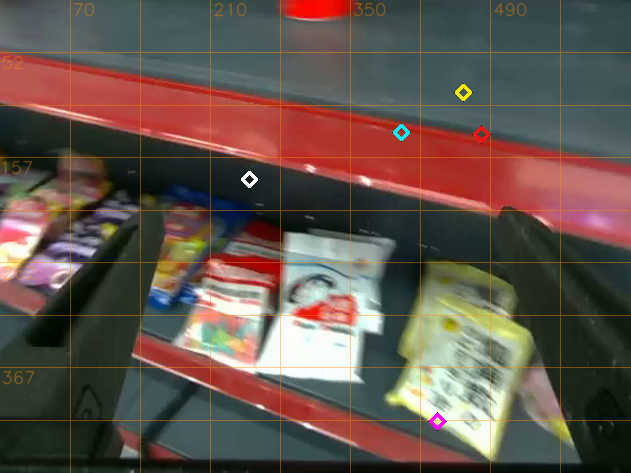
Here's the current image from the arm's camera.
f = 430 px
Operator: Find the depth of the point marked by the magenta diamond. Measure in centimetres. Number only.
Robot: 54.5
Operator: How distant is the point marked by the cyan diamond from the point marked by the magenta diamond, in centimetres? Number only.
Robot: 42.2
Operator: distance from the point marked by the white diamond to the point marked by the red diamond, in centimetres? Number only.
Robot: 55.2
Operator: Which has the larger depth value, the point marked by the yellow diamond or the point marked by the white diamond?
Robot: point marked by the white diamond
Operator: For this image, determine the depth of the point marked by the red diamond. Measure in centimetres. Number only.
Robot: 25.3
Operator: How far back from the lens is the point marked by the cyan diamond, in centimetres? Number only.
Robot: 25.5
